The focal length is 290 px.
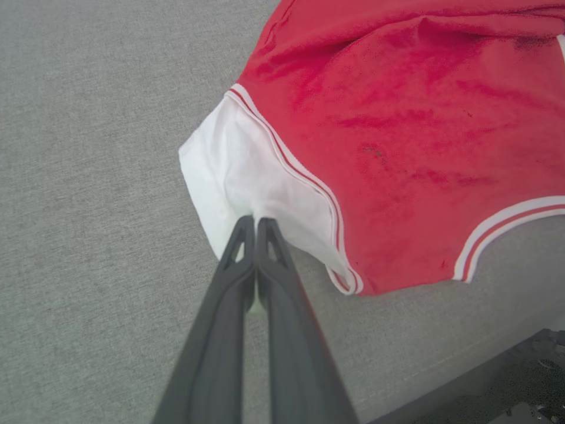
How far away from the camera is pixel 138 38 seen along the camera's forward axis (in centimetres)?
23.7

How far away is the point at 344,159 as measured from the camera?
210 mm

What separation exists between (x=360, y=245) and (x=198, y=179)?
111mm

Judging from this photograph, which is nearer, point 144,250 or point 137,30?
point 144,250

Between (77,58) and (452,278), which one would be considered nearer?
(452,278)

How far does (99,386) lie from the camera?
0.157 metres

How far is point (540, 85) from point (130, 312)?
36.3 centimetres

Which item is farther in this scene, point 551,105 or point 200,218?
point 551,105

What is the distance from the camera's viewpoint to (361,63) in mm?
230

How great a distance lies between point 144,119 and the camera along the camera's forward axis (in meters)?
0.206

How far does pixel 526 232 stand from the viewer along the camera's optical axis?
0.715 feet

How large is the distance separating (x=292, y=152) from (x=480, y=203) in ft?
0.464

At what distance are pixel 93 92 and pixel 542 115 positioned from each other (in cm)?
35.6

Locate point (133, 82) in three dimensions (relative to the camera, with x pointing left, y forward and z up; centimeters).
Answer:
(11.8, 21.8, 10.4)

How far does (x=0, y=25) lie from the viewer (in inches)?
9.59

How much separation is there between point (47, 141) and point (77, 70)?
0.231 ft

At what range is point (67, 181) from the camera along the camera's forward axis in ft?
0.606

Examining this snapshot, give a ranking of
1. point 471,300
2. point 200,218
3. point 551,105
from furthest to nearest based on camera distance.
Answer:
point 551,105
point 471,300
point 200,218

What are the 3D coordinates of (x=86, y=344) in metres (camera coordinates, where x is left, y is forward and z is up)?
(0.114, 0.160, -0.077)

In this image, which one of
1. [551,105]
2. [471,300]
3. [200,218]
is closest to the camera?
[200,218]

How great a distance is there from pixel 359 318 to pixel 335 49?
20.6cm

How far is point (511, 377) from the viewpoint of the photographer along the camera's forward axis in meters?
0.401

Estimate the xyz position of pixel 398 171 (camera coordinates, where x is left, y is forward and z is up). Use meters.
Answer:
(-0.082, 0.206, 0.029)
